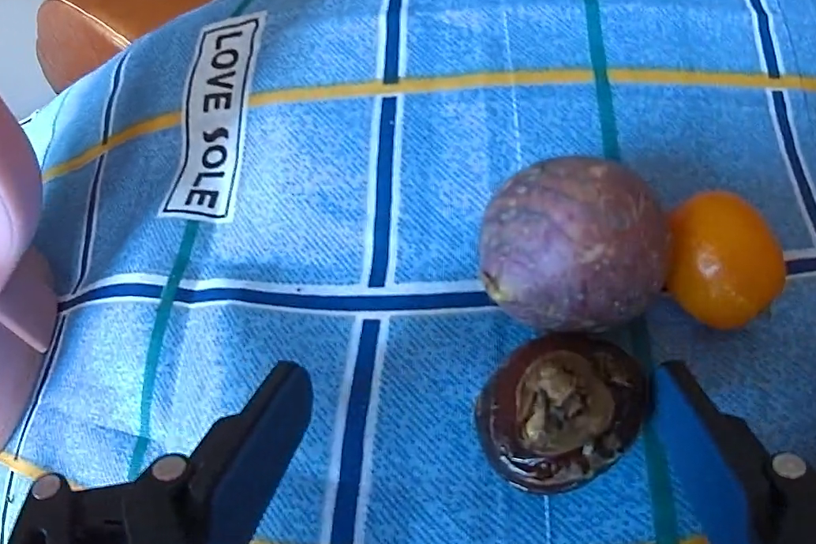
**Say someone nudges the big purple fruit at x=572, y=243 straight toward the middle of the picture. Would it slide left or right?
[A] right [B] left**
B

**Turn this picture through a half turn: is the dark wrinkled fruit at x=560, y=413 then on the right or left of it?
[A] right [B] left**
B

